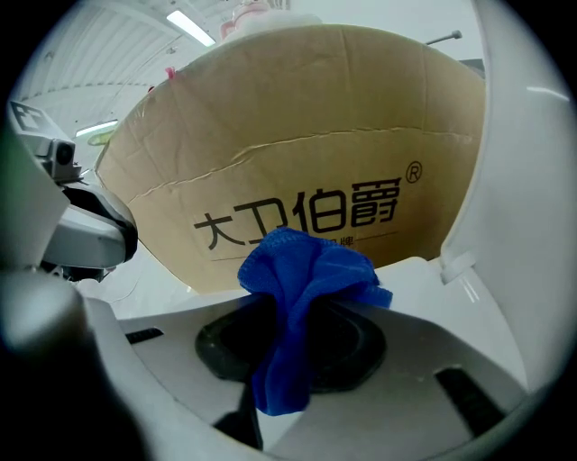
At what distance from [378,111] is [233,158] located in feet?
0.608

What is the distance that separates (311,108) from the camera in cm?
11.9

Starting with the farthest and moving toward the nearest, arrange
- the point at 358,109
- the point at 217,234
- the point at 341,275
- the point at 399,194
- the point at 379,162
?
the point at 217,234 > the point at 399,194 > the point at 379,162 > the point at 358,109 > the point at 341,275

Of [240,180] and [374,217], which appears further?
[374,217]

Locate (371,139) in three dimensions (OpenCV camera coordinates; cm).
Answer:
(10.0, -10.7, 13.6)

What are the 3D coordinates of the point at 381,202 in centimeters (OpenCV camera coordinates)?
(14.1, -3.7, 18.6)

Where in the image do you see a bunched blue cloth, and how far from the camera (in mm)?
[305,270], 98 mm

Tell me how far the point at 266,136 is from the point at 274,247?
125 millimetres

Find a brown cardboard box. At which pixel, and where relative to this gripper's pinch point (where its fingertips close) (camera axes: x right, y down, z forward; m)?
(297,135), offset (0.015, -0.157, 0.032)

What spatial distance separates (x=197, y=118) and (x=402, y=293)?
11.27 inches

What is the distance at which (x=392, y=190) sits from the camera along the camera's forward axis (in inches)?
6.85

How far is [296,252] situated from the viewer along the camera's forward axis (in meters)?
0.102

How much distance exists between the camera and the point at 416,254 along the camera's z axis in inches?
10.06

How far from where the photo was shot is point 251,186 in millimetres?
177

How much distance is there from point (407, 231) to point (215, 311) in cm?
31.3

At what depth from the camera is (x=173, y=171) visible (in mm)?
155

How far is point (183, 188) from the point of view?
174mm

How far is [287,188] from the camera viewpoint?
0.589 ft

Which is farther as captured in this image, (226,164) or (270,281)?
(226,164)
